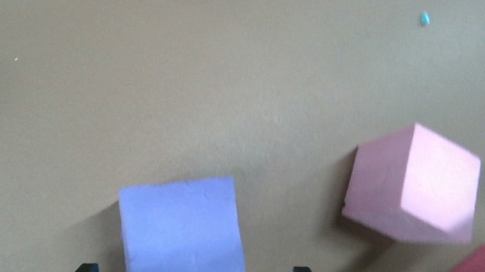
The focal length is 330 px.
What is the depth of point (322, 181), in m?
0.261
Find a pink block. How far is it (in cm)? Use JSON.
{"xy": [412, 189], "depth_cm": 21.1}
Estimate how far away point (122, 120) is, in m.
0.226
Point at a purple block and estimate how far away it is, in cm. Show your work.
Position in the image: (181, 236)
Endpoints: (125, 252), (239, 237)
Size in pixels = sqrt((239 - 125)^2 + (252 - 237)^2) = 115 px
True size: about 5.8 cm
Depth = focal length * true size / size in pixels = 330 * 5.8 / 115 = 16.6 cm
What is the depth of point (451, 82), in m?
0.325
